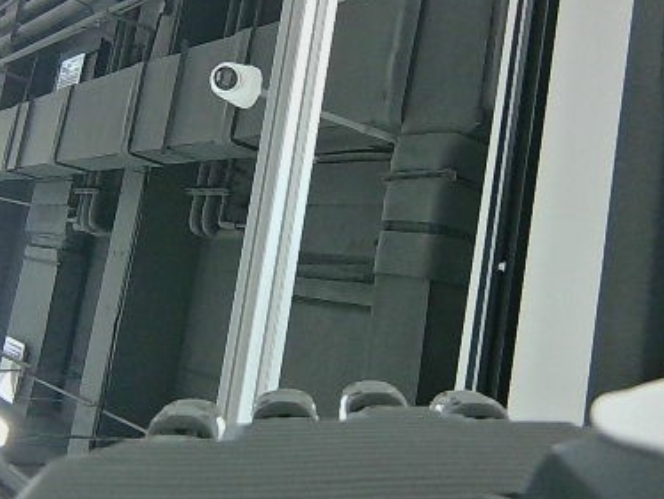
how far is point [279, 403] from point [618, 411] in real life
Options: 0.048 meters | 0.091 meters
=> 0.091 meters
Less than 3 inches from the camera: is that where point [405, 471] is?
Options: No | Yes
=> No
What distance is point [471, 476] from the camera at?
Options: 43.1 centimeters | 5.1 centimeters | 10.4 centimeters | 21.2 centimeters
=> 10.4 centimeters
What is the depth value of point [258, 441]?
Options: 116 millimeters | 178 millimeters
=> 116 millimeters
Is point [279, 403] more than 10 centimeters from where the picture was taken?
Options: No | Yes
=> Yes
